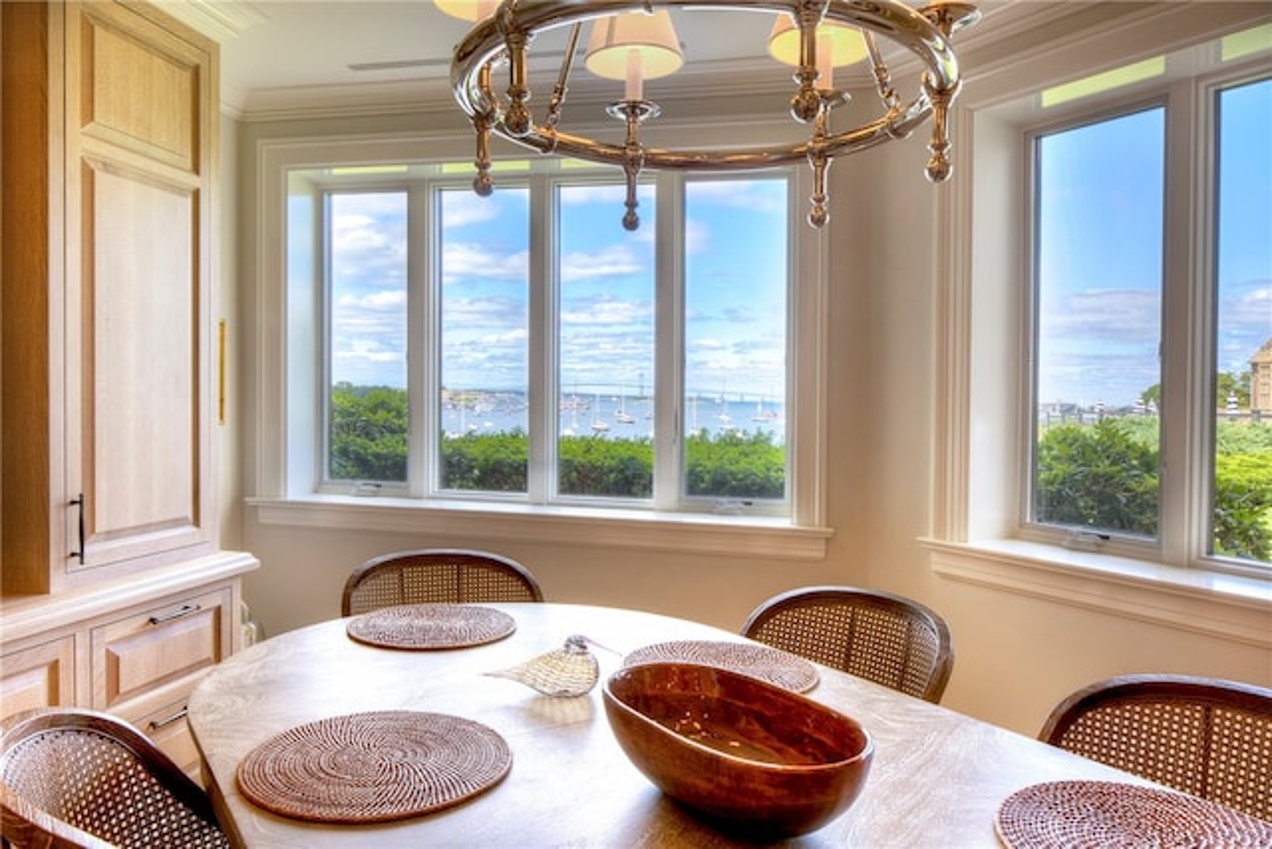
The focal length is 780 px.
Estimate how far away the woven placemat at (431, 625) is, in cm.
176.2
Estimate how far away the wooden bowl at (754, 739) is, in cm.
104.1
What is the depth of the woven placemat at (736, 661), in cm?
158.3
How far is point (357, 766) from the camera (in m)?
1.097
